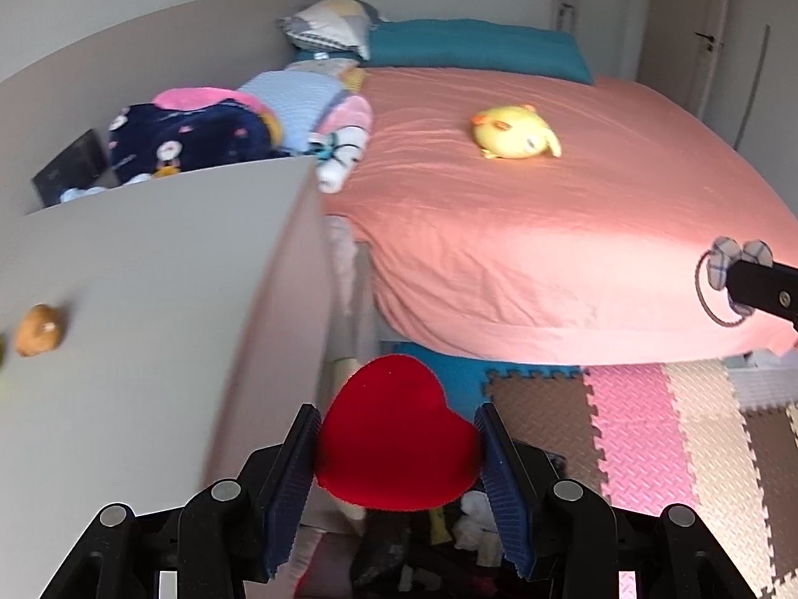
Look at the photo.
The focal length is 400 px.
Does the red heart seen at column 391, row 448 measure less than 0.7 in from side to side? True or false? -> false
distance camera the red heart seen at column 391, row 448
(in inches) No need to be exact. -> 4 in
